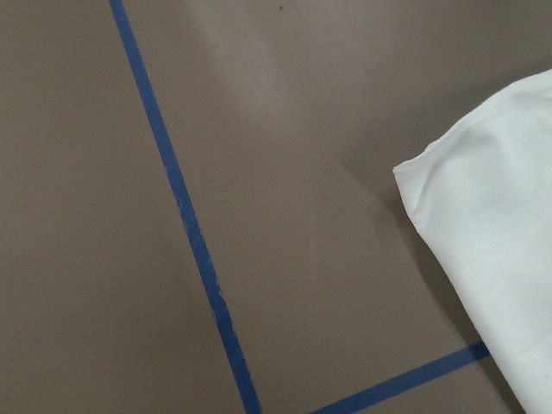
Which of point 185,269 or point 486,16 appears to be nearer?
point 185,269

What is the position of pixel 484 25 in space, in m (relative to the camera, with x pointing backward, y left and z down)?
(-0.317, -0.165, -0.146)

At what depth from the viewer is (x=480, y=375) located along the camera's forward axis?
254 mm

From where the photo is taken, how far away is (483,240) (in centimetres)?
26.7

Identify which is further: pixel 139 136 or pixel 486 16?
pixel 486 16

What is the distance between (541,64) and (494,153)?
0.096 meters

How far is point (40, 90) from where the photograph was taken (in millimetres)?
303

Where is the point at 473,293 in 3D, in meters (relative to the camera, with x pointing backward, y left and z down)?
(-0.257, -0.127, 0.054)

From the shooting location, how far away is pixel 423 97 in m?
0.303

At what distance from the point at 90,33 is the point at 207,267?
8.23 inches

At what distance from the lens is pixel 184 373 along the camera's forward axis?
10.05 inches

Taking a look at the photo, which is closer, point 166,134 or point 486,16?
point 166,134

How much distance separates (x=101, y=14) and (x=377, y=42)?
220 millimetres

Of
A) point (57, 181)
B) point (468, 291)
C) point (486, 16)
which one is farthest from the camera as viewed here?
point (486, 16)

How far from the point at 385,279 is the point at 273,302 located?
0.076 metres

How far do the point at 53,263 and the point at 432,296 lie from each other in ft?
0.843

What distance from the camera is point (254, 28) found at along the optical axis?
1.037ft

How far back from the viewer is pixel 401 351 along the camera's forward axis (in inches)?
10.16

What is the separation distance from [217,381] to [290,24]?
267 millimetres

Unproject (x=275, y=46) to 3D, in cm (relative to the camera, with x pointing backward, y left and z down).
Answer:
(-31.2, 0.1, -12.7)

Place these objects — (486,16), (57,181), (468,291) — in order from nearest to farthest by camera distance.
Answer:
1. (468,291)
2. (57,181)
3. (486,16)

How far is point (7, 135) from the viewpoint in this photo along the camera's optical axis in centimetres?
29.5

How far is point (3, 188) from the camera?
28.5 cm
